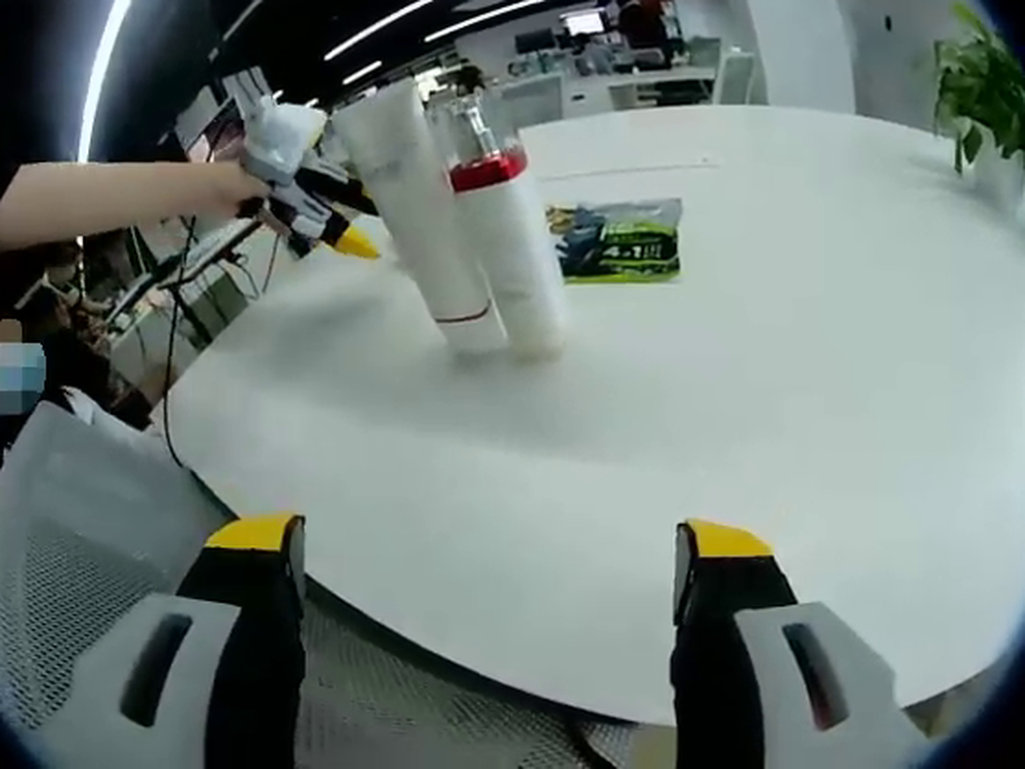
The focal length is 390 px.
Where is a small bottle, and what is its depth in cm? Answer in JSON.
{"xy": [496, 196], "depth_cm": 18.6}
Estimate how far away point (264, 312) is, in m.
0.552
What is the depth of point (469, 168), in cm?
18.4
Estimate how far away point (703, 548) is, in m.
0.076
